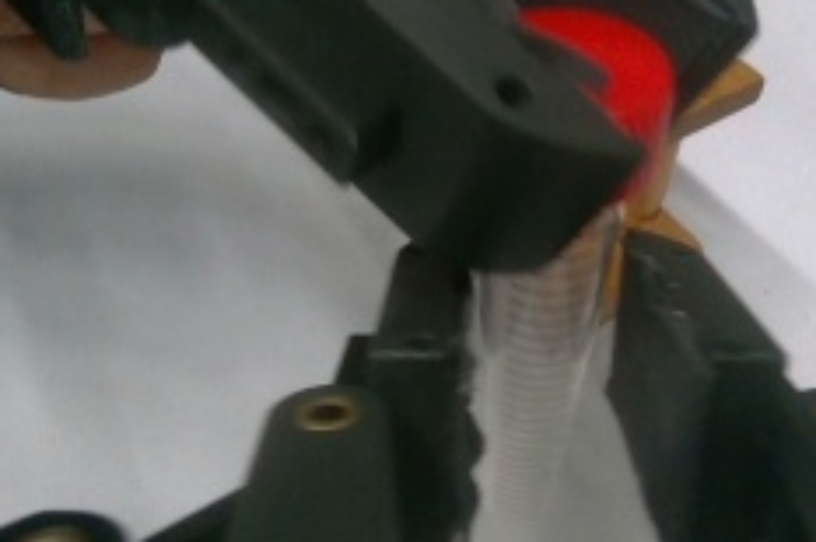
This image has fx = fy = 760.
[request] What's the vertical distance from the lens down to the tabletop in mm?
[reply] ~212 mm
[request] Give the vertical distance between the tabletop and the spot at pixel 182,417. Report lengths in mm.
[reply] ~0 mm
